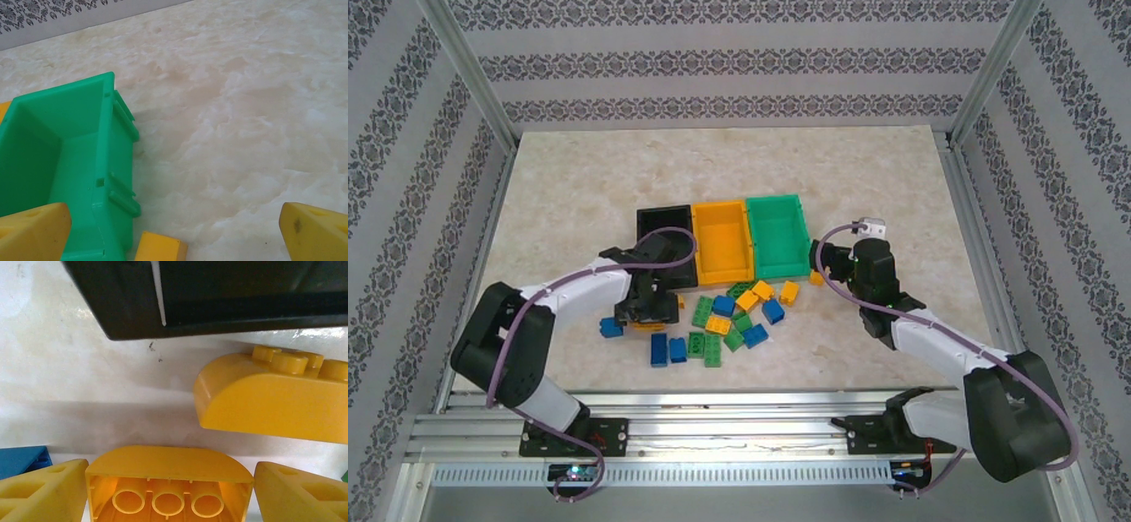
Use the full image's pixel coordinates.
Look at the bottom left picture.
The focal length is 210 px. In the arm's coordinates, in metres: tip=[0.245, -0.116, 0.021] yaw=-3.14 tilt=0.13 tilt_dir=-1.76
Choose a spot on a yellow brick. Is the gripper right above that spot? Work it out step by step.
Yellow brick: pixel (169, 481)
Where the gripper would land: (172, 471)
Error right in the picture ≈ -0.002 m
Error up in the picture ≈ 0.001 m
Picture right, in the arm's axes = (cos(yaw), sin(yaw)) = (cos(-3.14), sin(-3.14)) = (-1.000, -0.002)
Picture up, in the arm's axes = (-sin(yaw), cos(yaw)) = (0.002, -1.000)
Move = error right × picture right + error up × picture up = -0.002 × (-1.000, -0.002) + 0.001 × (0.002, -1.000) = (0.002, -0.001) m
New position = tip + move = (0.245, -0.116) + (0.002, -0.001) = (0.247, -0.117) m
Distance to move = √(0.002² + (-0.001)²) = 0.002 m
Lined up (within 0.02 m)? 0.002 < 0.02, so yes
